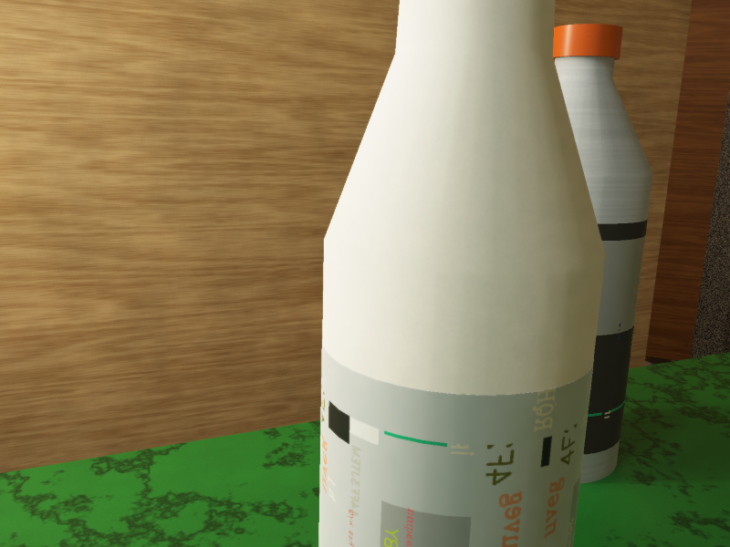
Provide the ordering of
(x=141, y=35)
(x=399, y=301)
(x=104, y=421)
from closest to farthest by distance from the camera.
(x=399, y=301)
(x=141, y=35)
(x=104, y=421)

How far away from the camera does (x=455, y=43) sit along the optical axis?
0.403 feet

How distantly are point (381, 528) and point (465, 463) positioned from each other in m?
0.02

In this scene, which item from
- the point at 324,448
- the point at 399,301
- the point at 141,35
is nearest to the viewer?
the point at 399,301

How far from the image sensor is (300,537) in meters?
0.27

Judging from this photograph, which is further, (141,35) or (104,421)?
(104,421)

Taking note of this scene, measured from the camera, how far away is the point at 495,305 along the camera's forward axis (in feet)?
0.39

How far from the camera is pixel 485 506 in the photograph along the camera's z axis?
12.8 cm

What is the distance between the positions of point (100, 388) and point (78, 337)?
0.179ft

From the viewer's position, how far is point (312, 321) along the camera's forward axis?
0.70 m

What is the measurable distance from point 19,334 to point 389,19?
0.46 metres

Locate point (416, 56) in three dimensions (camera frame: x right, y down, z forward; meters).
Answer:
(0.010, -0.042, 0.127)

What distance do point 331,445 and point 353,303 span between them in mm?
34

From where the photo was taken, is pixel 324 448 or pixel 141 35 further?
pixel 141 35

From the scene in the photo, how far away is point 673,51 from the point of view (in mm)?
827

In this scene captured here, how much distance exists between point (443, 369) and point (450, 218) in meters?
0.03

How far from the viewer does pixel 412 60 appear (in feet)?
0.42

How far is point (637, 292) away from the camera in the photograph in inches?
12.14

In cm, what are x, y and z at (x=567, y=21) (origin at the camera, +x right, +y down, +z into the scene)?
(22.8, -28.5, 75.3)

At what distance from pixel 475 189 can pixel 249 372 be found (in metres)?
0.59

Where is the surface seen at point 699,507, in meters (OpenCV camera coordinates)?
(0.149, 0.104, 0.297)

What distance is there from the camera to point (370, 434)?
0.13m

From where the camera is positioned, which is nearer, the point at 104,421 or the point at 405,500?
the point at 405,500
